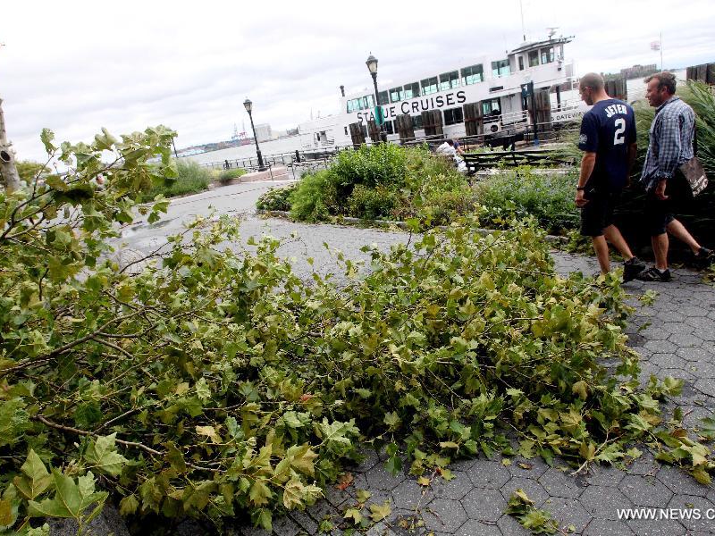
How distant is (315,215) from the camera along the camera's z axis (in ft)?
39.2

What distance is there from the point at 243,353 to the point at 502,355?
165 cm

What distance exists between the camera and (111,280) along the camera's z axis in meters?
3.05

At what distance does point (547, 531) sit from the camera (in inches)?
93.7

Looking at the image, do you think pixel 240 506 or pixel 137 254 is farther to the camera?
pixel 137 254

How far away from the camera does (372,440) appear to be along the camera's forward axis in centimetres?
306

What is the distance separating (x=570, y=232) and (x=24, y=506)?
6.26m

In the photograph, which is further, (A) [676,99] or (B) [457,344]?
(A) [676,99]

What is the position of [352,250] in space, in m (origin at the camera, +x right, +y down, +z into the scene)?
(-0.09, -0.30, 8.47)

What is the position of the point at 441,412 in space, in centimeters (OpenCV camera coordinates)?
(51, 88, 301)

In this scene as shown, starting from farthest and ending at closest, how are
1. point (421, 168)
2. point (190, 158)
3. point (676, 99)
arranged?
point (190, 158)
point (421, 168)
point (676, 99)

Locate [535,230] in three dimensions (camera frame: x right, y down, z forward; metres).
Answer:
(1.92, -0.41, 5.34)

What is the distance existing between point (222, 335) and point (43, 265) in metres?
1.00

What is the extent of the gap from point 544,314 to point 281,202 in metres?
12.0

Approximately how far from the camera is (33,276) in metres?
2.29

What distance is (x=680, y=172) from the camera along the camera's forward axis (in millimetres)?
4883

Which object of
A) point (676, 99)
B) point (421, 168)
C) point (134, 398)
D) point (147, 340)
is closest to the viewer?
point (134, 398)

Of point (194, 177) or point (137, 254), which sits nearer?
point (137, 254)

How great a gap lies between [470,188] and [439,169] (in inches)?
61.8

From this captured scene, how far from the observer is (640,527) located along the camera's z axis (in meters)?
2.35

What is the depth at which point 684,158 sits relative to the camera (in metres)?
4.81

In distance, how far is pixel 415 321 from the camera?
3339 millimetres

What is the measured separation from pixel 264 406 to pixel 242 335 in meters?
0.45
